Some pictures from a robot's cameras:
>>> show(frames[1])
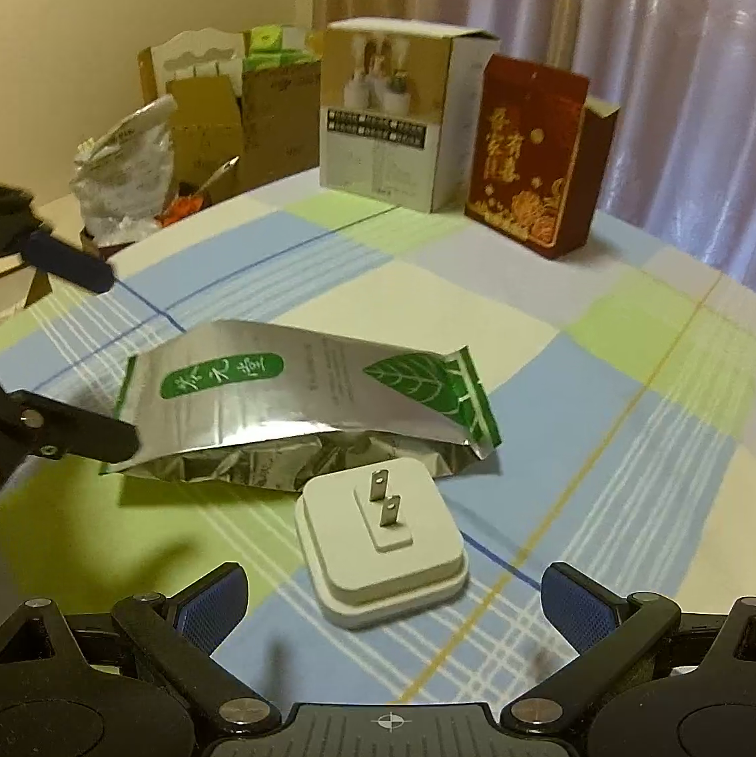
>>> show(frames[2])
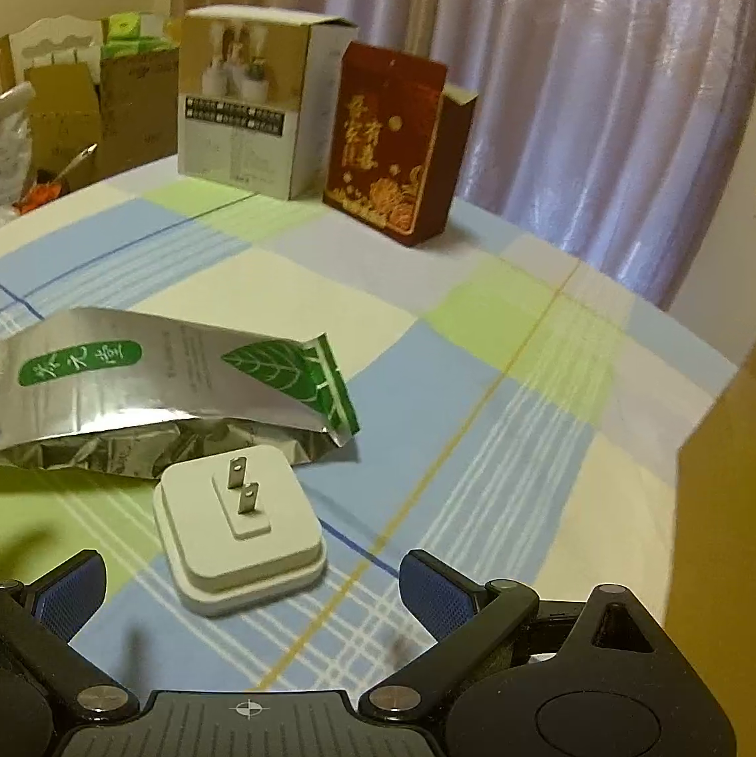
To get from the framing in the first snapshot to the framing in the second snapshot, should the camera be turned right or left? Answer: right
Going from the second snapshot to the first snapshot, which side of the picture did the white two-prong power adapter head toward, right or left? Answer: right
